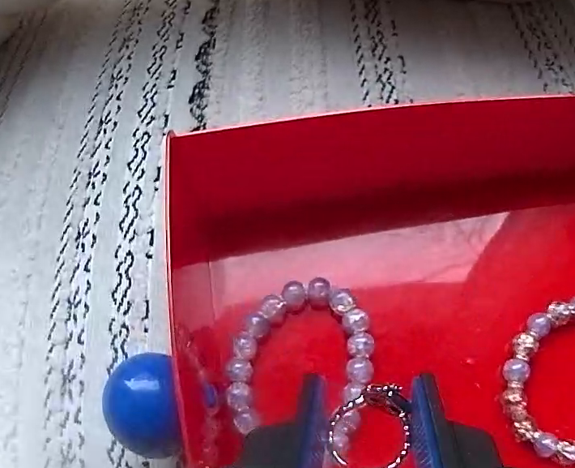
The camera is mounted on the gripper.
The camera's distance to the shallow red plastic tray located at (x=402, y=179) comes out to 8.1 inches.
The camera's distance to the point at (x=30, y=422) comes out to 7.1 inches.
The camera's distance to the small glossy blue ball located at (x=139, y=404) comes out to 5.4 inches.
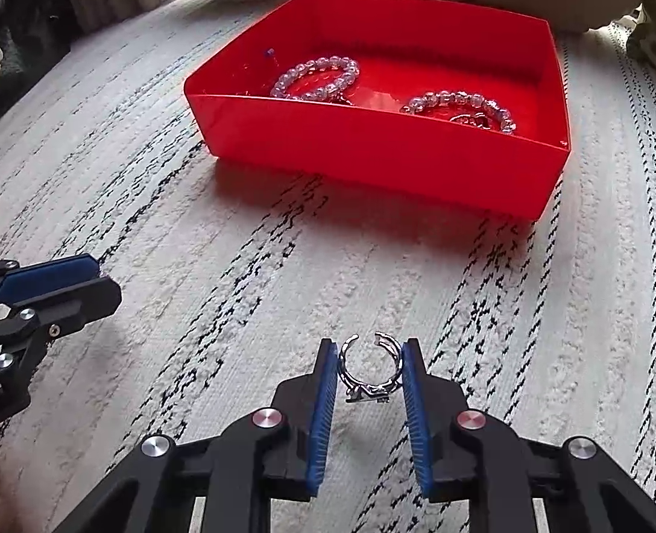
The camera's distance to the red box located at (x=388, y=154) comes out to 6.5 inches.
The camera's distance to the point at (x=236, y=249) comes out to 7.4 inches.
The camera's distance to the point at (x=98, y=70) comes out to 15.8 inches.
